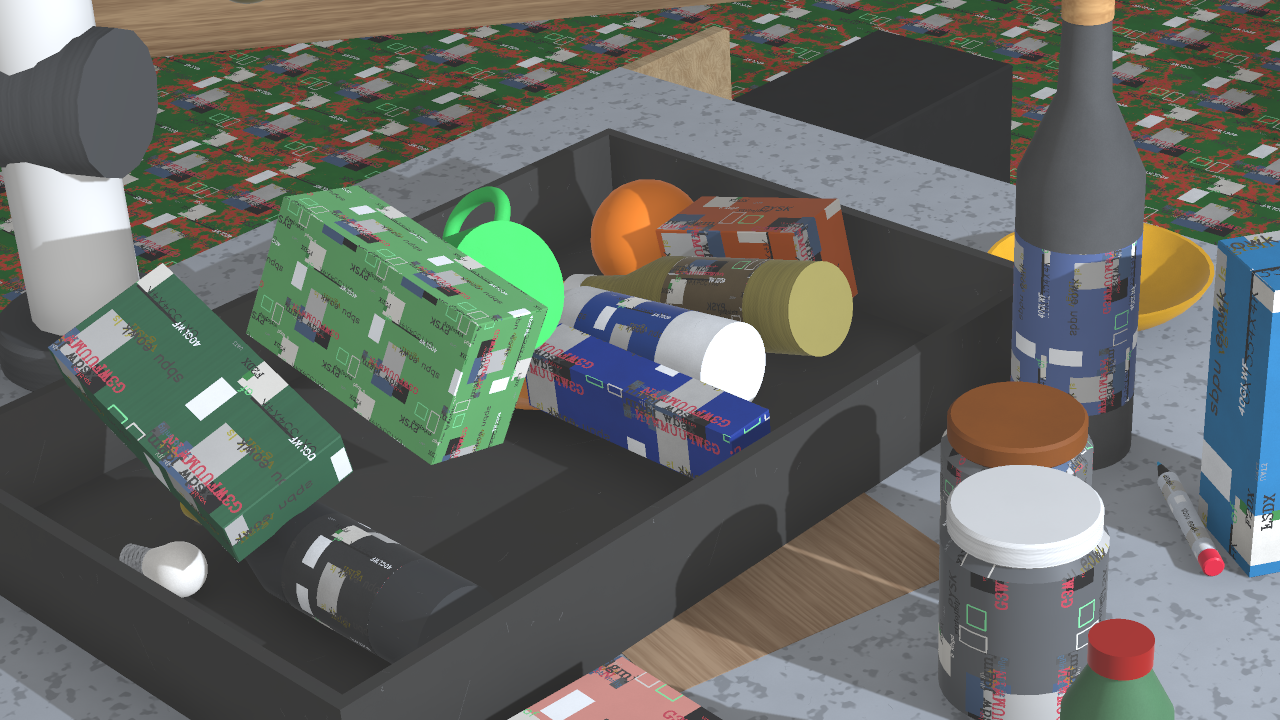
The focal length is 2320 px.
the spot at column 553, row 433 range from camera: 1.50 m.
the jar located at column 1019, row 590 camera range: 1.17 m.
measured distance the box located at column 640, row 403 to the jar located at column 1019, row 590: 0.32 m.
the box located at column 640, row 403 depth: 1.41 m.
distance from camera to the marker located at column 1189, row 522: 1.36 m.
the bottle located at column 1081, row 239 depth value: 1.36 m.
